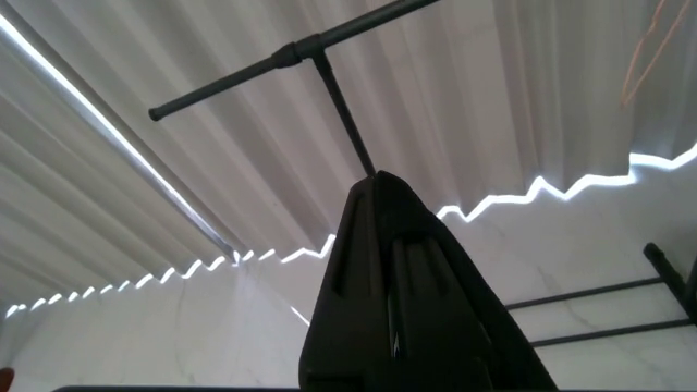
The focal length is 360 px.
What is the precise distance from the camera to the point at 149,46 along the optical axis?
1027 millimetres

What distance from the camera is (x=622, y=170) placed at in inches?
52.92

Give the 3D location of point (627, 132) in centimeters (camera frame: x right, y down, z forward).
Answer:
(98.9, -23.3, 122.7)

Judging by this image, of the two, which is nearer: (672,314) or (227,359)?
(672,314)

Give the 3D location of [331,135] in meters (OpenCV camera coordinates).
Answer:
(-0.048, -0.225, 1.268)

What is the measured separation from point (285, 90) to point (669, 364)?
1374mm

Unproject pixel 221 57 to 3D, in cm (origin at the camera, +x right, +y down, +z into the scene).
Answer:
(-37.2, -42.6, 106.4)

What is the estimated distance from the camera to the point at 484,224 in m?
1.501

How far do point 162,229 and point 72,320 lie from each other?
107.1 centimetres

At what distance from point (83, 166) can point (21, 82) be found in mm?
360

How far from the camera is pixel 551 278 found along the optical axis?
126.5 centimetres

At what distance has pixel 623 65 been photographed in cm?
107.9

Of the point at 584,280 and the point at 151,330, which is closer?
the point at 584,280

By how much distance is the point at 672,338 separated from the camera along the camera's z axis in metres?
1.021

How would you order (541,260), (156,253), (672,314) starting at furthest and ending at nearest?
(156,253), (541,260), (672,314)

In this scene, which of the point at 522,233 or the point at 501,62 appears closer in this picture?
the point at 501,62

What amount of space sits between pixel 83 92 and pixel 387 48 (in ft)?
3.324

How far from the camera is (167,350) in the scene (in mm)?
1723

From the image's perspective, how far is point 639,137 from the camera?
126.7 cm

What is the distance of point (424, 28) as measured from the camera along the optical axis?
3.354 ft

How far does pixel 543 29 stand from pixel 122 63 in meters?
1.259

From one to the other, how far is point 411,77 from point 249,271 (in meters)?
1.247

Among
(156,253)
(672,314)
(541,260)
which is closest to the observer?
(672,314)
